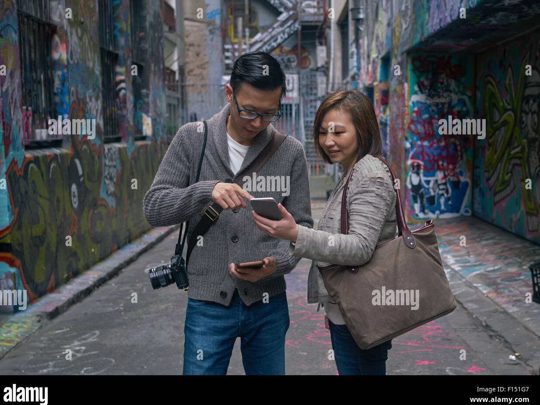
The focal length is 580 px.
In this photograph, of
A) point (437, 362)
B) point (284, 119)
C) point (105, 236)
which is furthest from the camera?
point (284, 119)

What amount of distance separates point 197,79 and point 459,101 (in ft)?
62.5

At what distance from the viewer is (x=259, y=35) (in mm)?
28535

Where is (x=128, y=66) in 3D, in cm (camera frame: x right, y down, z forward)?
(-248, -240, 1012)

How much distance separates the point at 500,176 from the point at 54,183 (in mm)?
7037

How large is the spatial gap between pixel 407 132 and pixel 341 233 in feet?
30.5

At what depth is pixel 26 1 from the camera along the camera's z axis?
255 inches

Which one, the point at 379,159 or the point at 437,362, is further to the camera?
the point at 437,362

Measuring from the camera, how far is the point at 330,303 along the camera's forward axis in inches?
94.6

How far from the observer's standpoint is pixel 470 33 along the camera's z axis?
8688mm

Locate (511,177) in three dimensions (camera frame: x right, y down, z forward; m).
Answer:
(3.84, -0.40, 9.18)

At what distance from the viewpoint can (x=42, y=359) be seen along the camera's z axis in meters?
4.79

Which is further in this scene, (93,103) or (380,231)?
(93,103)

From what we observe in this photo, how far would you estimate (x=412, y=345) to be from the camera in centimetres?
511

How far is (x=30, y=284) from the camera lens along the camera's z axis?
598 cm

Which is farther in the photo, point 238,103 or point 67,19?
point 67,19

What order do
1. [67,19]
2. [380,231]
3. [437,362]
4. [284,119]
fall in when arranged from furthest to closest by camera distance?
[284,119] > [67,19] > [437,362] > [380,231]

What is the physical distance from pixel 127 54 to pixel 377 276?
29.2 feet

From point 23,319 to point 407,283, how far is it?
14.9 ft

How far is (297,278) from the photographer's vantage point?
7.92 m

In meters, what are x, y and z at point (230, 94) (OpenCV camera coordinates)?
(-0.17, -0.46, 2.47)

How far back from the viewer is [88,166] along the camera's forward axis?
26.2ft

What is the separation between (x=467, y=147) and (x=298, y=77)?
56.1 ft
